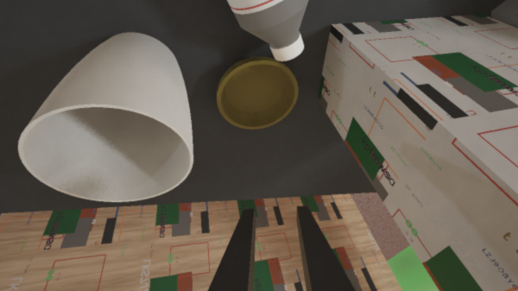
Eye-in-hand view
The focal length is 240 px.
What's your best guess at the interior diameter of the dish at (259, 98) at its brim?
8.5cm.
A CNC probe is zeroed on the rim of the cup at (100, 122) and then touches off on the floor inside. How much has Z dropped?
11.6cm.
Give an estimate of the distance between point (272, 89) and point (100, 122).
17.5cm.
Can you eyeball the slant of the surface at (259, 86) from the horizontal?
0°.
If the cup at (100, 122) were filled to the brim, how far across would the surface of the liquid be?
8.8cm.
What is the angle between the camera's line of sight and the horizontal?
42°.
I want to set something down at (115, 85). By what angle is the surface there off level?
89°.
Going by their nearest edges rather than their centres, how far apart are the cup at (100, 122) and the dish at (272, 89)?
3.4cm.
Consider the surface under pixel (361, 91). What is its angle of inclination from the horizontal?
90°.
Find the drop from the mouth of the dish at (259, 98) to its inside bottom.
2.0cm.
